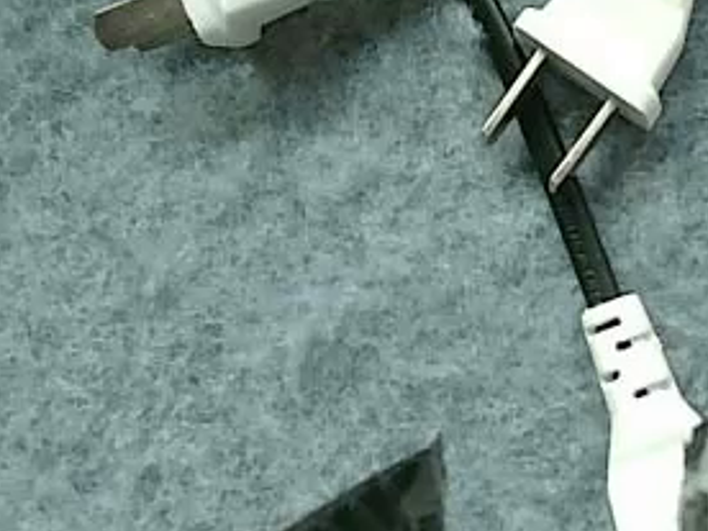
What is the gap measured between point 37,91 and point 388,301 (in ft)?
0.23

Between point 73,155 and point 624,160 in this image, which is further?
point 73,155

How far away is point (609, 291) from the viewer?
6.58 inches

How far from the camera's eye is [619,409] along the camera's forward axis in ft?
0.53

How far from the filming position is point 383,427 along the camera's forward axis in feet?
0.59

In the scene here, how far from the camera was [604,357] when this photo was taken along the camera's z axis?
165 mm

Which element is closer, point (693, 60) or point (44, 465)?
point (693, 60)

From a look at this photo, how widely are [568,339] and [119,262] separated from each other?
0.07 m

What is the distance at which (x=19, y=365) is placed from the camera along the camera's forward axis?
201 mm

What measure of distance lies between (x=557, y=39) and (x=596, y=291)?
37mm

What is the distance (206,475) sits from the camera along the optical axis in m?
0.19

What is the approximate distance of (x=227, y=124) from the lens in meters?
0.19

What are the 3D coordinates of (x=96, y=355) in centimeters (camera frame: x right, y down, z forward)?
(-4.2, 1.5, 19.6)

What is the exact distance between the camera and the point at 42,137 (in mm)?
202

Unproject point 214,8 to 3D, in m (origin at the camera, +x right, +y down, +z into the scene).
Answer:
(-0.020, -0.037, 0.170)

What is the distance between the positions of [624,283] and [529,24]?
4.0 centimetres

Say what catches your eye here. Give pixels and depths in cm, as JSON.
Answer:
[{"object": "small white plug", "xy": [634, 463], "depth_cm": 16.0}]
